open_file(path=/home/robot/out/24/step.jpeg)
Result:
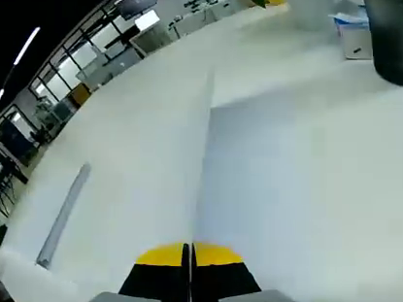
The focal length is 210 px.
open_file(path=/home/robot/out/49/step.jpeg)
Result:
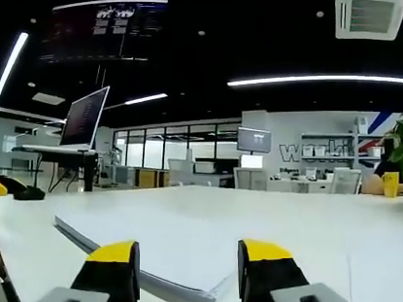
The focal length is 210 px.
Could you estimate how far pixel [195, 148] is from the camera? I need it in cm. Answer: Approx. 564.4 centimeters.
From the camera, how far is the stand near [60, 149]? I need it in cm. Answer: Approx. 52.2 centimeters.
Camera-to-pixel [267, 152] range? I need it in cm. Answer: Approx. 324.2 centimeters.
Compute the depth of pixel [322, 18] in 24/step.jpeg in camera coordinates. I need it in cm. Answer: Approx. 30.5 centimeters.
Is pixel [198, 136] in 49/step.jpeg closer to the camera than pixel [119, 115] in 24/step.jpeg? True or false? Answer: False.
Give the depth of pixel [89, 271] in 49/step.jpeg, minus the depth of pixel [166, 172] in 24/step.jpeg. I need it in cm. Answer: -18.3 centimeters.
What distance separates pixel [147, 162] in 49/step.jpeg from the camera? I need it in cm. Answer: Approx. 552.5 centimeters.
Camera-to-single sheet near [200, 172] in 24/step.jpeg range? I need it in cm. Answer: Approx. 21.9 centimeters.
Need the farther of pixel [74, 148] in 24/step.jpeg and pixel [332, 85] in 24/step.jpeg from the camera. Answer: Pixel [74, 148] in 24/step.jpeg.
